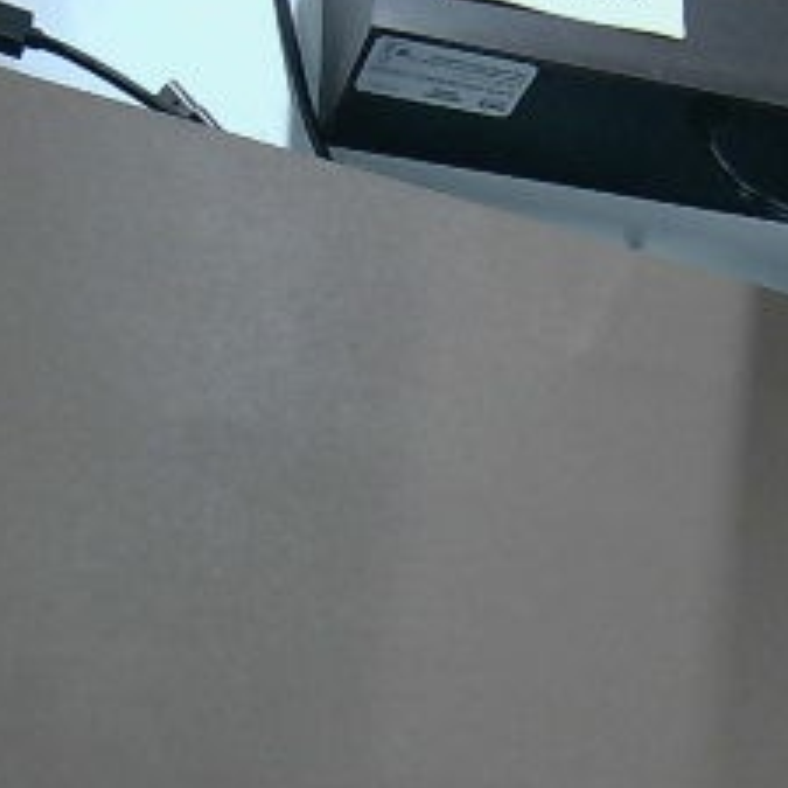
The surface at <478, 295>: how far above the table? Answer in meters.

0.000 metres

